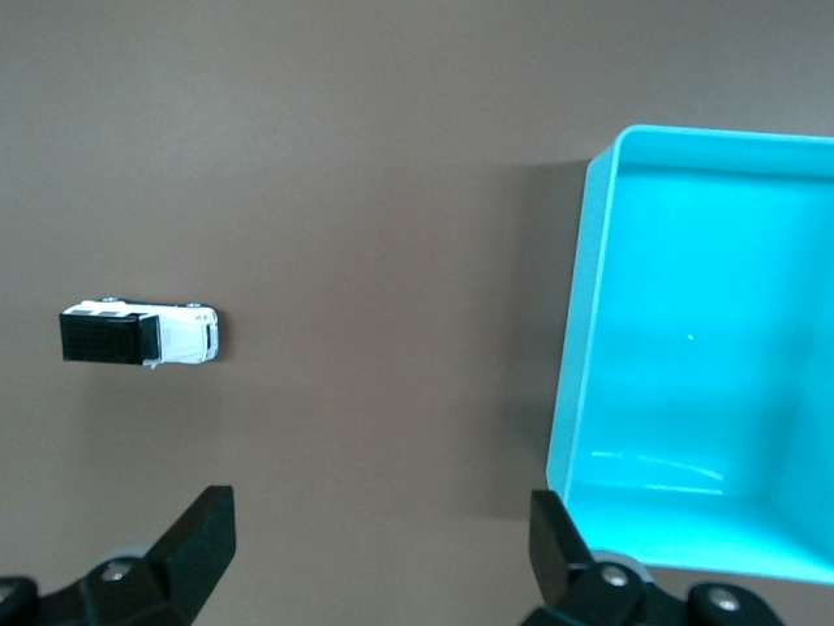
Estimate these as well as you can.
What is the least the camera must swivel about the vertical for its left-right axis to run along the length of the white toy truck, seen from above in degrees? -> 4
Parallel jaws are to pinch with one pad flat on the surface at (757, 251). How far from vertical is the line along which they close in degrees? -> 1
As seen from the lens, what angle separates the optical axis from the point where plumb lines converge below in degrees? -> 12
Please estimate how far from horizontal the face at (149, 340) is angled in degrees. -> 56
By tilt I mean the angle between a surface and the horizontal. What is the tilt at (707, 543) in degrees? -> 89
